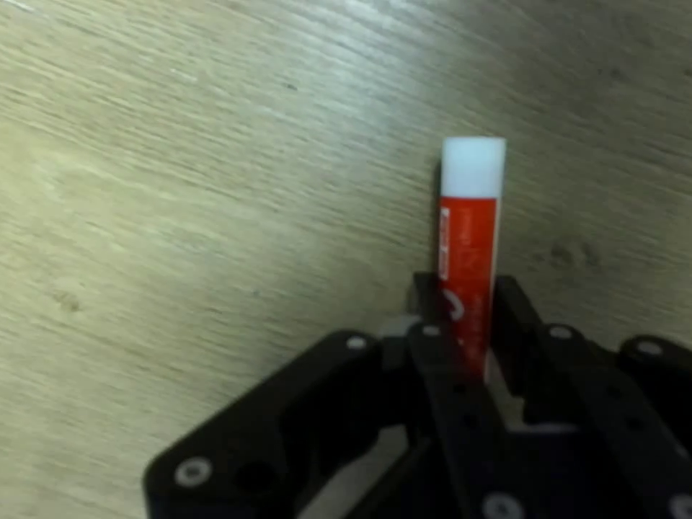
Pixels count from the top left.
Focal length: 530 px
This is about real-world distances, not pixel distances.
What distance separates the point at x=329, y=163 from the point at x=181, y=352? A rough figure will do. 9 centimetres
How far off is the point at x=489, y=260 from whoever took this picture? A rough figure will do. 16 centimetres
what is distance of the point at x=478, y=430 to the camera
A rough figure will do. 9 centimetres
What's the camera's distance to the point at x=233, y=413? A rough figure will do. 10 centimetres
